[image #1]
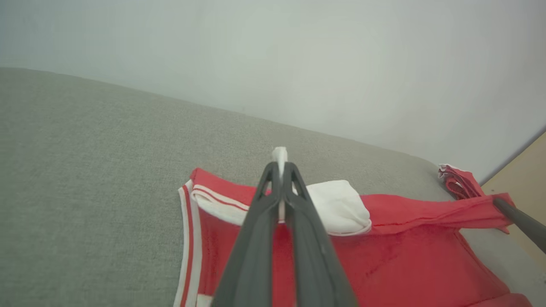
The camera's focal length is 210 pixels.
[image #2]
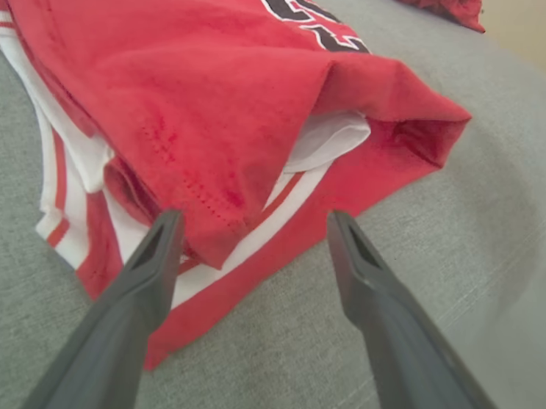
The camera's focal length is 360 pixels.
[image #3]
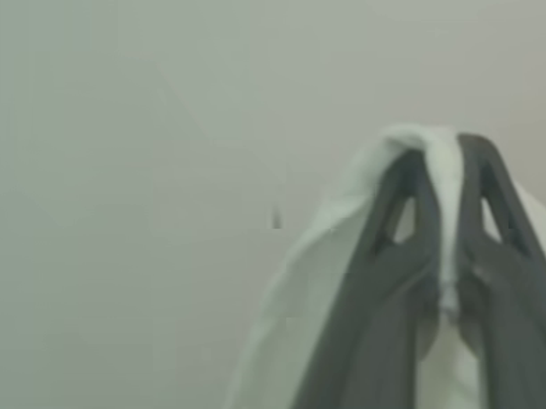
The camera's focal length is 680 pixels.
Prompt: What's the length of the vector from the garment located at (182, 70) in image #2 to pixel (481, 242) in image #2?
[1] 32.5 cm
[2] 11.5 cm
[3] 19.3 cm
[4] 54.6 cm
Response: 3

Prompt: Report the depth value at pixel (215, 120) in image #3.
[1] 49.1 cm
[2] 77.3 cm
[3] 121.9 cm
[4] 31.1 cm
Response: 4

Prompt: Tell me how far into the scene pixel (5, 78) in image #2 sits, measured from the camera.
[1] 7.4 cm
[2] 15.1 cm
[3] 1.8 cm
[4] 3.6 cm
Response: 2

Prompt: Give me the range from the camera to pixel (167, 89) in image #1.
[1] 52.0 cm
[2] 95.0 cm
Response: 1

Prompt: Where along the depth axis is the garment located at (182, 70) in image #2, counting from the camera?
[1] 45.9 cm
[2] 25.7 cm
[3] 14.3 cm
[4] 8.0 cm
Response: 3

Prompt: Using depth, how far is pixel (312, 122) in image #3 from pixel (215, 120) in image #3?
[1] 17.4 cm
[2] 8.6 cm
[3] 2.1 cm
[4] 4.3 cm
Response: 4

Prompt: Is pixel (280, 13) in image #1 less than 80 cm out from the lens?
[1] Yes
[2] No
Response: 1

